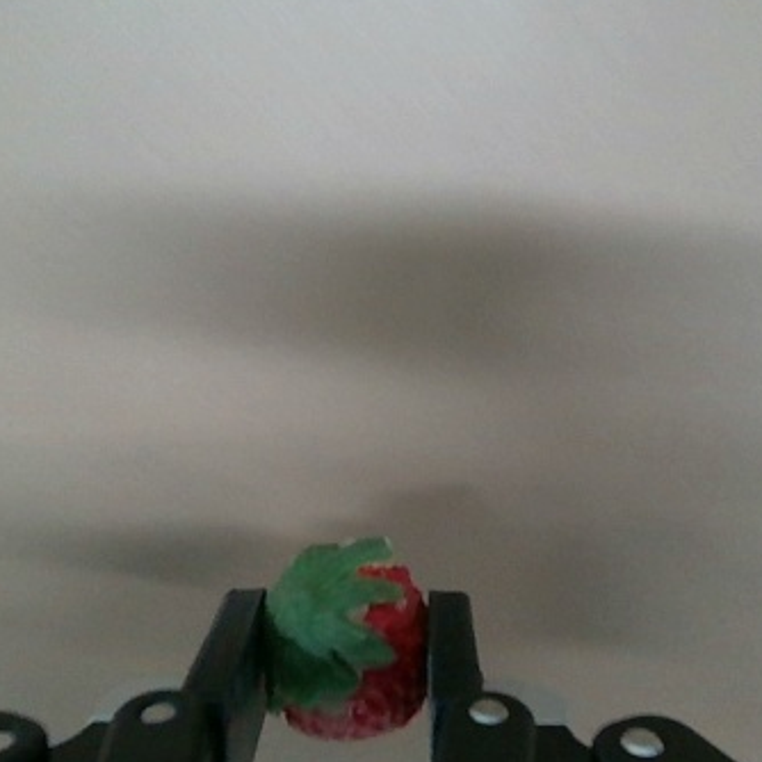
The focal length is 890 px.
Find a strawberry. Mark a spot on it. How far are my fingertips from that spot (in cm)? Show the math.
Where the fingertips would meet: pixel (344, 643), depth ≈ 16.4 cm
Strawberry: pixel (350, 612), depth ≈ 14.2 cm
Ahead = object depth − fingertip depth = 14.2 − 16.4 = -2.2 cm
Right of the fingertips ≈ 0.2 cm
Down from the fingertips ≈ -1.3 cm
Straight-line distance = √(ahead² + right² + down²) = √((-2.2)² + 0.2² + (-1.3)²) = 2.6 cm
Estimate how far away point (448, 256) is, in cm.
19.3
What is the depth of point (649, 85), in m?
0.185
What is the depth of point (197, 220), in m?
0.192
